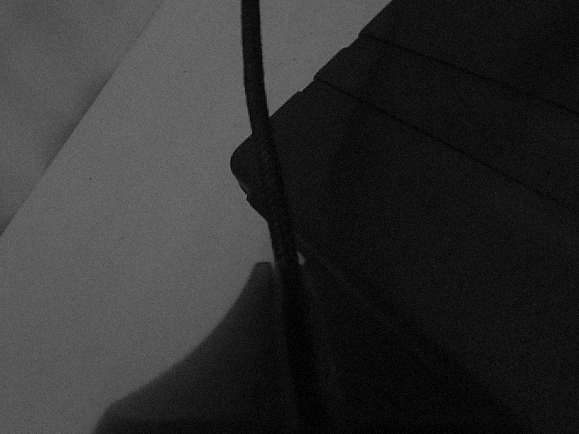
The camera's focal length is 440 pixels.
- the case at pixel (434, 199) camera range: 18.1 centimetres
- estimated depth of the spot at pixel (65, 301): 34.9 centimetres
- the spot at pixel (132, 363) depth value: 28.6 centimetres
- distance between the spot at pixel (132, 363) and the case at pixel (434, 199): 21.7 centimetres
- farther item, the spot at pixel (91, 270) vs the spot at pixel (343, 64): the spot at pixel (91, 270)
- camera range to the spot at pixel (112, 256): 35.3 centimetres
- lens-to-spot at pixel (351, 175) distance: 20.5 centimetres
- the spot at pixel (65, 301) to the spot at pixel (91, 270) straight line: 2.9 centimetres
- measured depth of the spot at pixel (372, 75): 23.6 centimetres
